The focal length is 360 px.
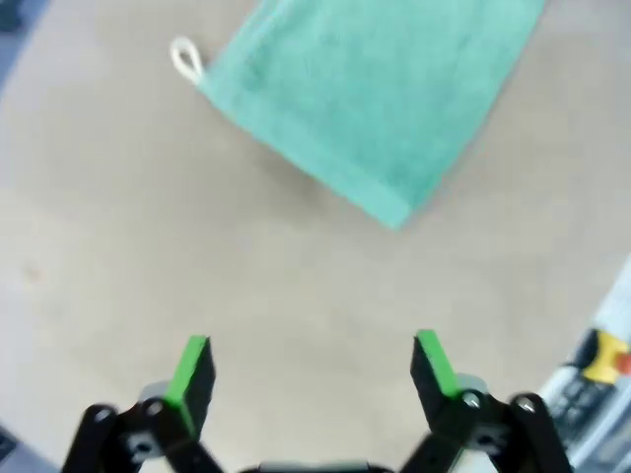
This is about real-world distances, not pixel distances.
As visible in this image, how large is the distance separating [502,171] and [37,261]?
389mm

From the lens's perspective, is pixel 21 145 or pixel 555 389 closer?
pixel 21 145

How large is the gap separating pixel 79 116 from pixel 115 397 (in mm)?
245

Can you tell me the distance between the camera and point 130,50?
20.7 centimetres

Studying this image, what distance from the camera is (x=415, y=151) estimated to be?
243 millimetres

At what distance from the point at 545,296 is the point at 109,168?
0.385 m

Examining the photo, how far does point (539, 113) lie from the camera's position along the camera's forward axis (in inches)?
9.59

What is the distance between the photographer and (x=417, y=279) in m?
0.269

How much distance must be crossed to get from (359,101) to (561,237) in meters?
0.219

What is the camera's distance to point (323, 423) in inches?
11.65

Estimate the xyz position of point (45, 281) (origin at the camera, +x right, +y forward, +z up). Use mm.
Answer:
(-229, 243, -33)

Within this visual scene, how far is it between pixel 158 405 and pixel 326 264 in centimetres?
17.7

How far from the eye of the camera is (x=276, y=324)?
0.268 meters

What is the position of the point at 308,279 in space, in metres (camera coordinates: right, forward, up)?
(-0.005, 0.261, -0.027)

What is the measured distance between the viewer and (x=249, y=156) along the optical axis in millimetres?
235

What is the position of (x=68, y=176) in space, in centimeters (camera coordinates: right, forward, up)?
(-18.8, 22.5, 5.0)

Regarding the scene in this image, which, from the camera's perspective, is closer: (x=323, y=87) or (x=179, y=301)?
(x=323, y=87)

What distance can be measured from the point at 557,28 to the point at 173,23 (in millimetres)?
319

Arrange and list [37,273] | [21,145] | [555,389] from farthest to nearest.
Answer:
[555,389] > [37,273] > [21,145]

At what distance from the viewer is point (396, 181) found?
0.247m

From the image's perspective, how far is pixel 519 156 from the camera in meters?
0.251

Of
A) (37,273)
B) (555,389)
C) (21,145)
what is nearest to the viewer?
(21,145)

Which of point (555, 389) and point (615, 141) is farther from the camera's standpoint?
point (555, 389)
